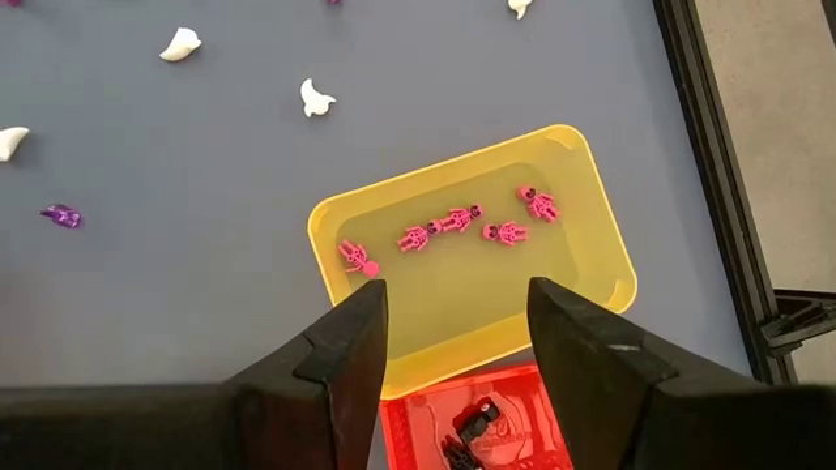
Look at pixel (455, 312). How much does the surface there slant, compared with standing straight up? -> 90°
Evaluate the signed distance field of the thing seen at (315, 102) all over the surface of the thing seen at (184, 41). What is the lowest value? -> 80 millimetres
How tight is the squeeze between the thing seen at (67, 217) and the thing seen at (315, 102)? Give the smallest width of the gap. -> 181 millimetres
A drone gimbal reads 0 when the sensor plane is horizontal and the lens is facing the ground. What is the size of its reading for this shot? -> 6°
